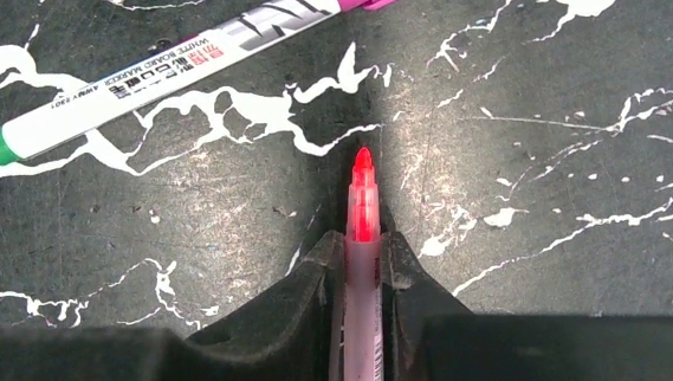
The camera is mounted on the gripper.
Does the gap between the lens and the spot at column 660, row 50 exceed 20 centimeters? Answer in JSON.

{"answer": false}

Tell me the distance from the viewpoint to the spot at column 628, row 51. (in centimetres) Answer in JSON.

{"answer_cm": 14}

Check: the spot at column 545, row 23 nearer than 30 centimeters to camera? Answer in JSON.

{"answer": true}

